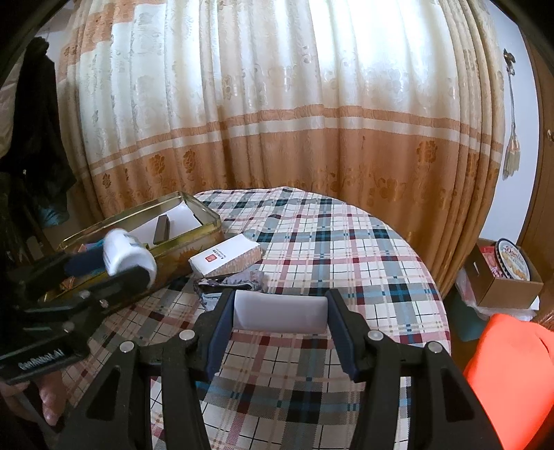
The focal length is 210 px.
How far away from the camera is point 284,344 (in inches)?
6.29

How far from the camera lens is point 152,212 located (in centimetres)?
36.8

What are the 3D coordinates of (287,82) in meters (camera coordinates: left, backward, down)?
(-0.021, -0.459, -0.416)

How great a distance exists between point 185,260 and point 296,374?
18.0 cm

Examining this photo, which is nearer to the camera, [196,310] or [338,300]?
[338,300]

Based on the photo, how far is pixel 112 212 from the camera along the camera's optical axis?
2.881 ft

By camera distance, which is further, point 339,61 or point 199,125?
point 199,125

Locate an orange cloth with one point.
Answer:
(512, 374)

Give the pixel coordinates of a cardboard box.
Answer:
(501, 277)

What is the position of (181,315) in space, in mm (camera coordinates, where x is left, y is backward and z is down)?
(101, -194, 80)

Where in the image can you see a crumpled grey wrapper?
(225, 283)

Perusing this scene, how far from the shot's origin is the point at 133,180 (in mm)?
751

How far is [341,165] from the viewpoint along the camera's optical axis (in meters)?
0.57

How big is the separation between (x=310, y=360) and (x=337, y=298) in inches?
3.08

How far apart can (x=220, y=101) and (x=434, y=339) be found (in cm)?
70.9

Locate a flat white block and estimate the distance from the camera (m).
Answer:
[280,309], 0.104 m

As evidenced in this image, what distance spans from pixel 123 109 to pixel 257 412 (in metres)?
1.01

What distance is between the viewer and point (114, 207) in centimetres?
86.5

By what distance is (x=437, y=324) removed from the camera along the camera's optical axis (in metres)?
0.14

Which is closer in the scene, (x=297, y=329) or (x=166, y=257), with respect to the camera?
(x=297, y=329)

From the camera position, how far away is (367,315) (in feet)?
0.56
